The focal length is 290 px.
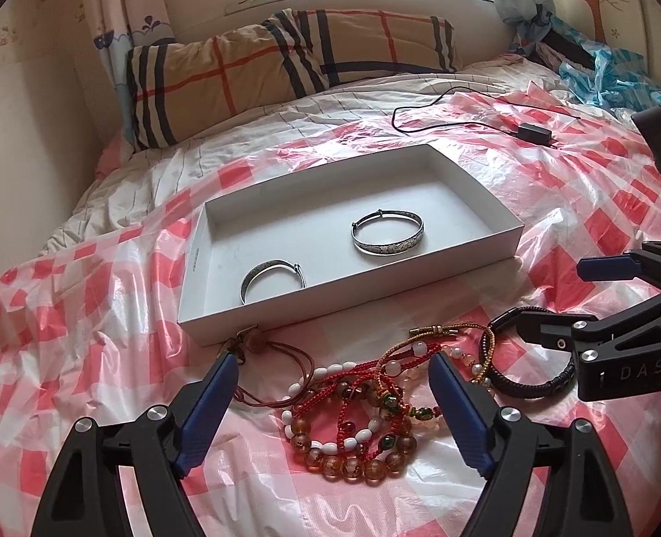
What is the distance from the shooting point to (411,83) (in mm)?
682

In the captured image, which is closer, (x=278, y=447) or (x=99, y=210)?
(x=278, y=447)

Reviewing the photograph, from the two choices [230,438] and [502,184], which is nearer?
[230,438]

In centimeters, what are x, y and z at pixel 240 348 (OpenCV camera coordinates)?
(-6.9, 6.0, 20.4)

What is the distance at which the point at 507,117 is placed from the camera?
0.46 meters

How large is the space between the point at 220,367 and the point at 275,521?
83mm

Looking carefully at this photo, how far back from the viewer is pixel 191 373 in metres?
0.19

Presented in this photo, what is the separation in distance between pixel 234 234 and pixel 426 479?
296 mm

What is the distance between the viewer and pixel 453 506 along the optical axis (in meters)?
0.09

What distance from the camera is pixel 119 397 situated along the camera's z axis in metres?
0.17

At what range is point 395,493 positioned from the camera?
0.349ft

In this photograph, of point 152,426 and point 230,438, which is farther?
point 230,438

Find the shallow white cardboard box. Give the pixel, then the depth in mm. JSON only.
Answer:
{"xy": [310, 229], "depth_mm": 292}

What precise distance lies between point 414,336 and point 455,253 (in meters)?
0.07

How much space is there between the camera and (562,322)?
104mm

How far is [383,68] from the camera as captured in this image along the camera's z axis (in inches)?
30.36

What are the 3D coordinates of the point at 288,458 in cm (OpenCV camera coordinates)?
(-2.3, 10.5, 13.2)

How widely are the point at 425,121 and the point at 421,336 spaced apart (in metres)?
0.47
